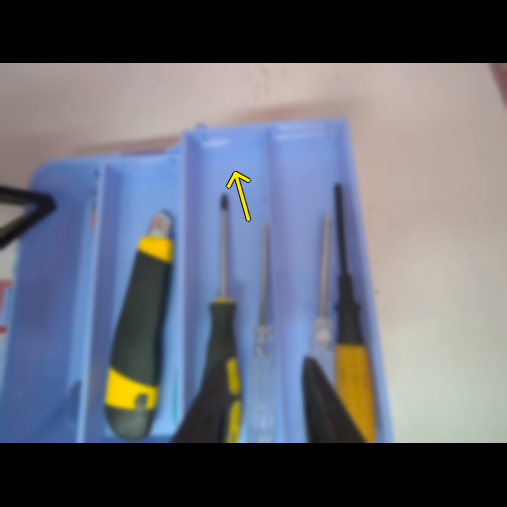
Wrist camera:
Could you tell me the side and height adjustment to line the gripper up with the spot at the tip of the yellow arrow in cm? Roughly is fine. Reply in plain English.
2 centimetres left and 3 centimetres up.
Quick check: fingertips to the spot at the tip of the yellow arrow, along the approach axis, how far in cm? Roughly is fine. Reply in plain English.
Looks like 15 centimetres.
